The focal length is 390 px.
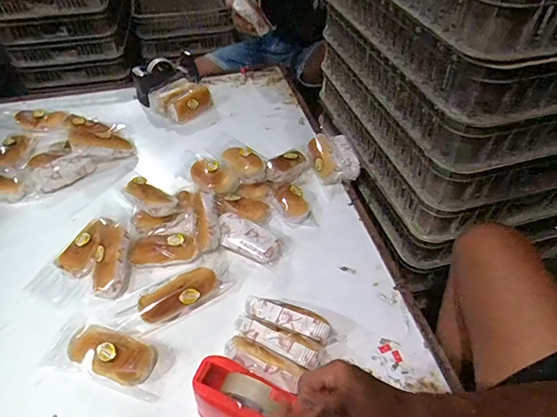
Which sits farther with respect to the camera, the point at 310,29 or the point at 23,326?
the point at 310,29

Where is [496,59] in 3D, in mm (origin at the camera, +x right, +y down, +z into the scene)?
(280, -191, 506)

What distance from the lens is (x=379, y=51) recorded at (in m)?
0.76

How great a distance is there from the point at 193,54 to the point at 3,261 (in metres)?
1.10

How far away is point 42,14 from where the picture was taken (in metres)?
1.55

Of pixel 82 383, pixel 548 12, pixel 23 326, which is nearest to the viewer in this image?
pixel 548 12

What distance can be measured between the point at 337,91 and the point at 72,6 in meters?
1.19

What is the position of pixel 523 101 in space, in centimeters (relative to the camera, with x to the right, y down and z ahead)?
(33.9, -14.8, 54.5)

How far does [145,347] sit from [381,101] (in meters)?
0.64

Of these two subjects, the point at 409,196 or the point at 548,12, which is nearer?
the point at 548,12

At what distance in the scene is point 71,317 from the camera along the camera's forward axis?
2.368ft

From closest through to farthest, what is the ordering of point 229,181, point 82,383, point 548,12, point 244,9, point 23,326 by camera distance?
1. point 548,12
2. point 82,383
3. point 23,326
4. point 229,181
5. point 244,9

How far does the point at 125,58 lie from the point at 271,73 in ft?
2.33

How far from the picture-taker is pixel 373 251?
2.732 feet

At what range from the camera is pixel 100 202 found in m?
0.92

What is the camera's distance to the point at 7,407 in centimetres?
62.8

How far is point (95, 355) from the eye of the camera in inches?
24.61

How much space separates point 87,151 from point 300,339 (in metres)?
0.73

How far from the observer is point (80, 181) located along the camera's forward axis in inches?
38.79

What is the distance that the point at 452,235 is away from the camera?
73.7 centimetres

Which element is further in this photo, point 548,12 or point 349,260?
point 349,260

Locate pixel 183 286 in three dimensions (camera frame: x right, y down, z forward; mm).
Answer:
(-167, 138, 693)

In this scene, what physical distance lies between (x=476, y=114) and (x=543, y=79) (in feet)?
0.29
